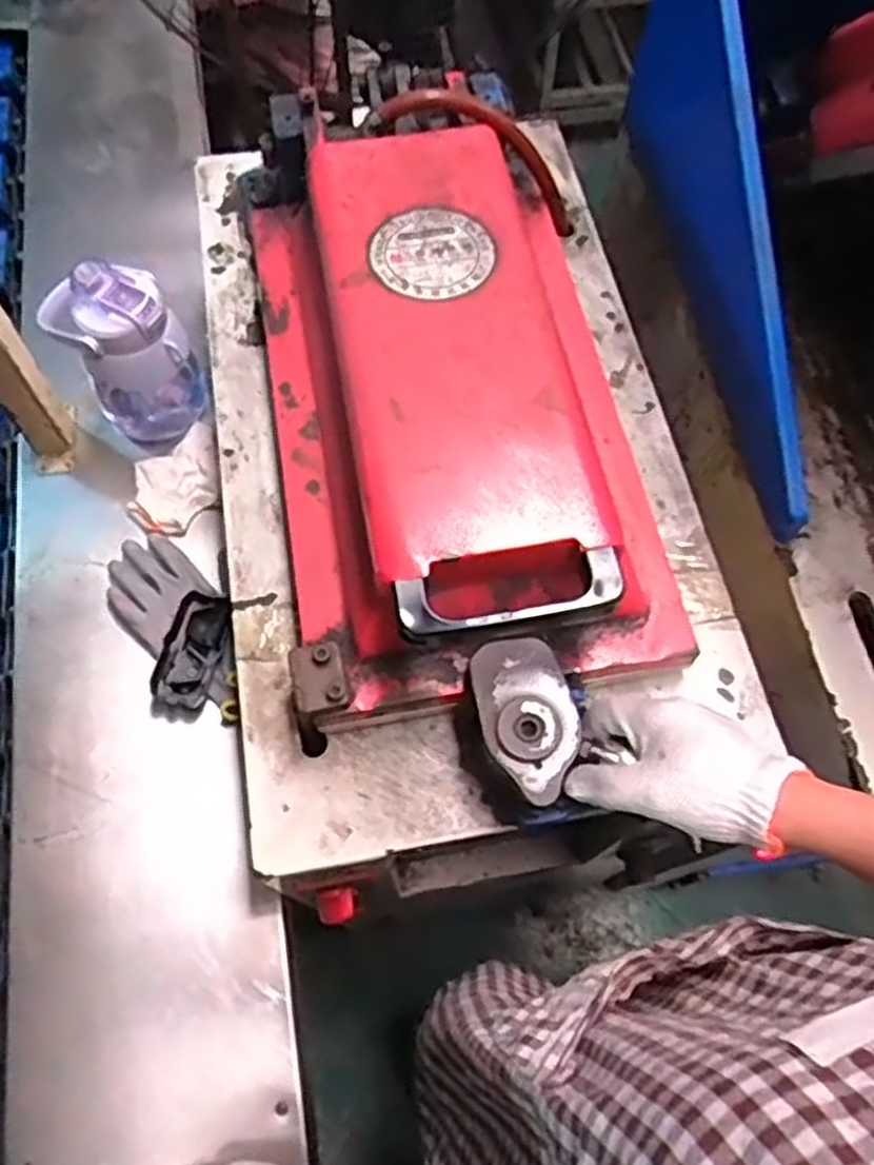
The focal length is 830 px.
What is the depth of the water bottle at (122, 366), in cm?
86.2
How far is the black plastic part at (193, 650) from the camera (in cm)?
80.2
